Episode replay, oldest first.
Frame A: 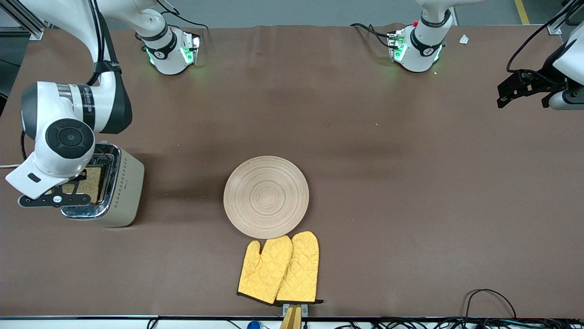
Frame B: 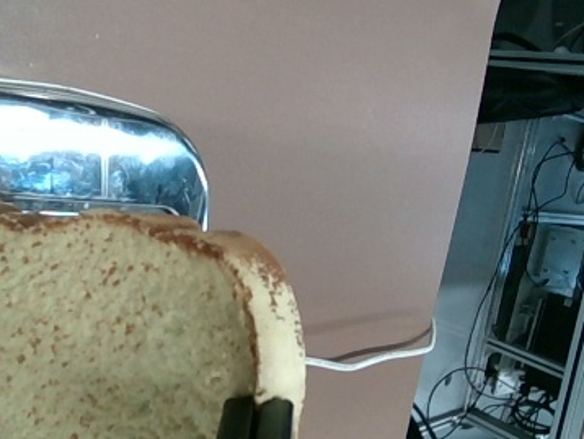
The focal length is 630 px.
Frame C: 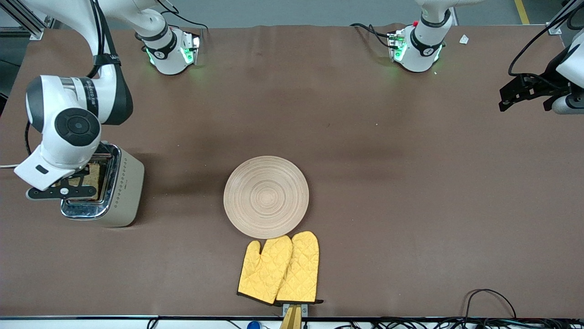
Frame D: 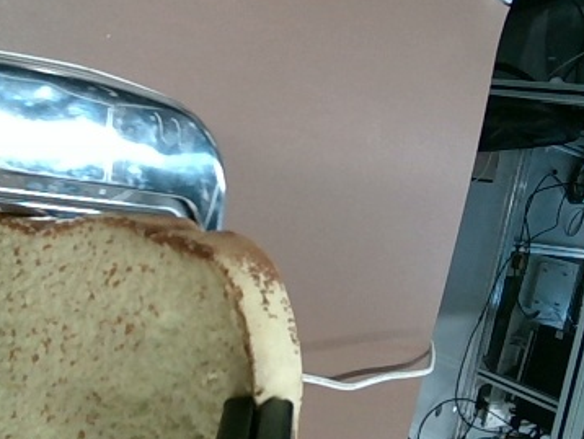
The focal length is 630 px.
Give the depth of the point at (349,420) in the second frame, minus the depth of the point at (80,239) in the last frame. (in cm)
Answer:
51.8 cm
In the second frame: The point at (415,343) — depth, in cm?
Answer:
77.7 cm
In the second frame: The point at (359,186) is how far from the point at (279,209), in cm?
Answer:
10.7 cm
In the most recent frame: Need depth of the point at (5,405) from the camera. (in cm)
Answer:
21.9 cm
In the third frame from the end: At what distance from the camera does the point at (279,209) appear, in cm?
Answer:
57.9 cm
